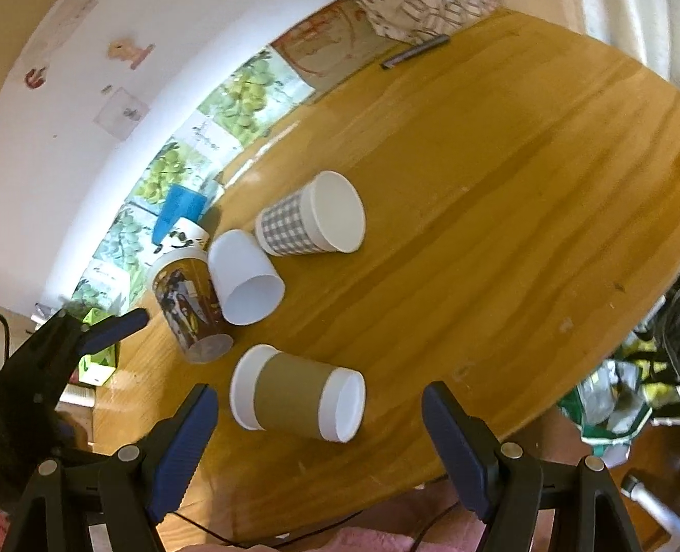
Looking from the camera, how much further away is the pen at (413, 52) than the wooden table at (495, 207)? 11.8 cm
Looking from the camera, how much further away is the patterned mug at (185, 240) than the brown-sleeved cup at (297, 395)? 18.7 cm
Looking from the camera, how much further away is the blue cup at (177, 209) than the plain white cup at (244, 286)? 14.4 cm
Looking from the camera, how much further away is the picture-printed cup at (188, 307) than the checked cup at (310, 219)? 5.0 cm
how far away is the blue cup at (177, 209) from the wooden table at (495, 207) 40.9 cm
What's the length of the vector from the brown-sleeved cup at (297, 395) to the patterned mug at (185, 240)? 28.6 cm
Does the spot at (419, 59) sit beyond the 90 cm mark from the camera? no
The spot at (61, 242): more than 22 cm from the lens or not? yes
